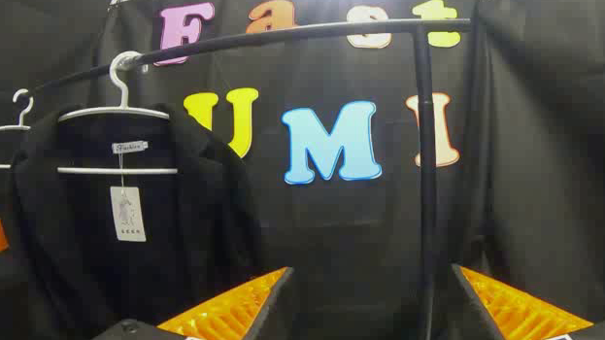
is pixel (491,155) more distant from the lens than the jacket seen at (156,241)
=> yes
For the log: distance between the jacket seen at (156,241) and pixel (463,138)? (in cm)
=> around 98.5cm
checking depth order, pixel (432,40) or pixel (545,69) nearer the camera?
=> pixel (545,69)
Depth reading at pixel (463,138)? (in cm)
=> around 97.3cm
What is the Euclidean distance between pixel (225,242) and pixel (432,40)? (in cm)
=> around 106.0cm
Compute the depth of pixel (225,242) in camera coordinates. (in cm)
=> around 48.7cm
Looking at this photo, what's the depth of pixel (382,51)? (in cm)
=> around 105.4cm
